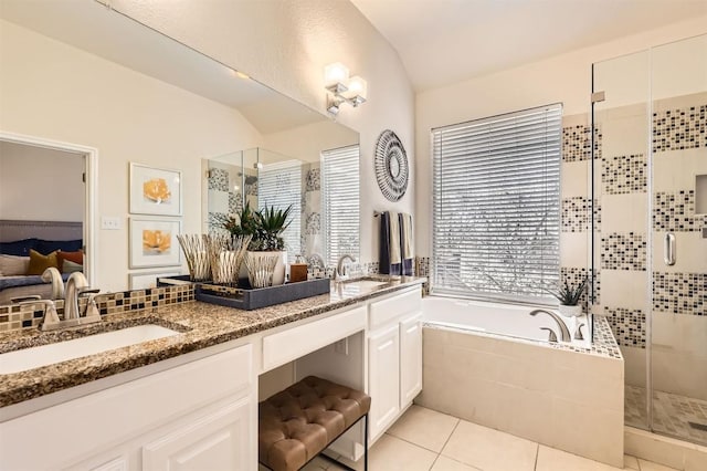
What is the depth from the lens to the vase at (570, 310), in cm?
246.3
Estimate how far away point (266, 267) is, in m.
1.585
